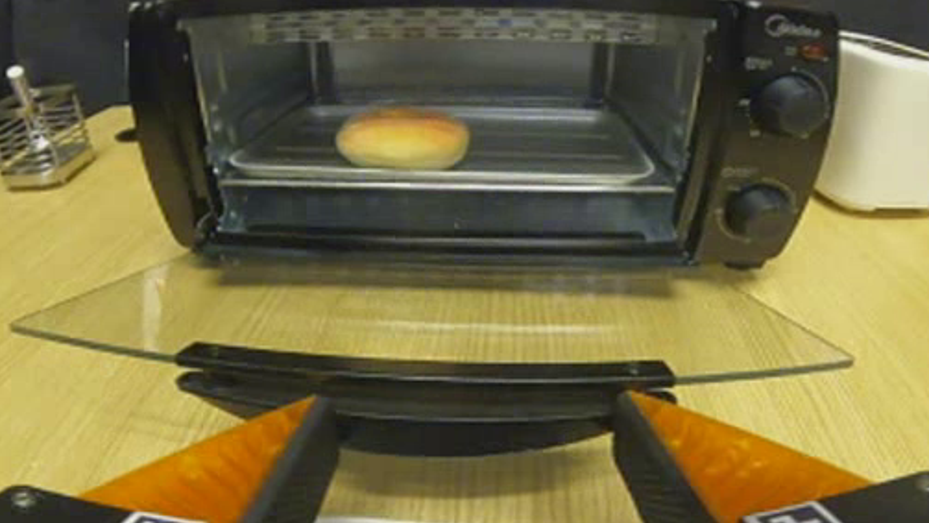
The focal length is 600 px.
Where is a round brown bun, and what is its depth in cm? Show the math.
Location: (409, 145)
Endpoints: (337, 138), (468, 138)
Size in the image = 468 - 337 = 131 px
Physical size ≈ 8.2 cm
Distance from the camera = focal length × physical size / size in the image = 600 × 8.2 / 131 = 37.6 cm
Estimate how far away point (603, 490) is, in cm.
21.4
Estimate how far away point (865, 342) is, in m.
0.295
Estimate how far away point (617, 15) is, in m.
0.269
